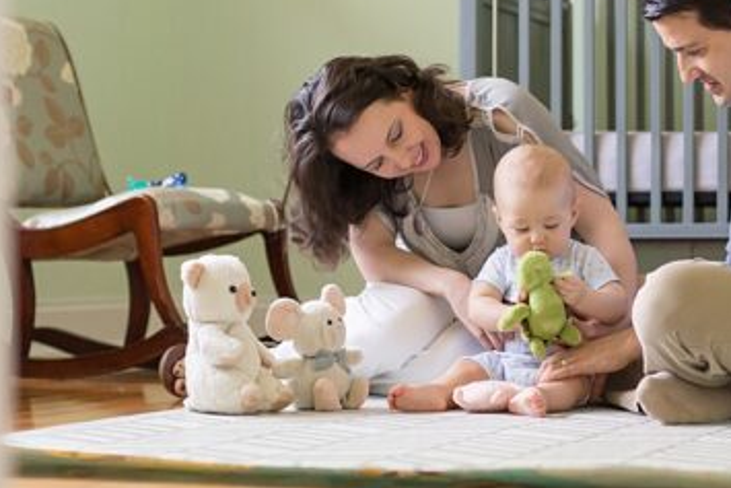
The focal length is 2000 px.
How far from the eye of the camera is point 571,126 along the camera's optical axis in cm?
498

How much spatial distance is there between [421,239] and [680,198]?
169 cm

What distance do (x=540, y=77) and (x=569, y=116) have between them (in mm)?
184

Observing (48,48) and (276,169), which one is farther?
(276,169)

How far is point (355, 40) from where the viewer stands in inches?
216

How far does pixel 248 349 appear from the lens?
9.33 ft

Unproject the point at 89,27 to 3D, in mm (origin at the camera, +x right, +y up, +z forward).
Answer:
(-730, 572, 5295)

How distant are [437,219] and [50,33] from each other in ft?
5.96

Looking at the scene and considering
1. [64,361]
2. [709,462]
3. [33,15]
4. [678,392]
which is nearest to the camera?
[709,462]

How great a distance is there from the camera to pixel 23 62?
452 cm

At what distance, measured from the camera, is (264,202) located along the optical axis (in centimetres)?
432

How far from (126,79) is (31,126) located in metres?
0.98

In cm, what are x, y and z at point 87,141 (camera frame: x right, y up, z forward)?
(-65, 24, 469)

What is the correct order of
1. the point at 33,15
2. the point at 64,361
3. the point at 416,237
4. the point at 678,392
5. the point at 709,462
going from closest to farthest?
the point at 709,462, the point at 678,392, the point at 416,237, the point at 64,361, the point at 33,15

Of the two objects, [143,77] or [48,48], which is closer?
[48,48]

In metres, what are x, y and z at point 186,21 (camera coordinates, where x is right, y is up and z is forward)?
(-0.50, 0.62, 5.59)

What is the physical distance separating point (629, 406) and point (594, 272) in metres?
0.20

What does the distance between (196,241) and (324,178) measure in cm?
128

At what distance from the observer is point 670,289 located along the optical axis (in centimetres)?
245

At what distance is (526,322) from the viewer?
275 centimetres

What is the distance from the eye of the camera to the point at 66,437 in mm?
2428

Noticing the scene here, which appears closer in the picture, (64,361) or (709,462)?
(709,462)

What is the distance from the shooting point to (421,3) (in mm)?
5405
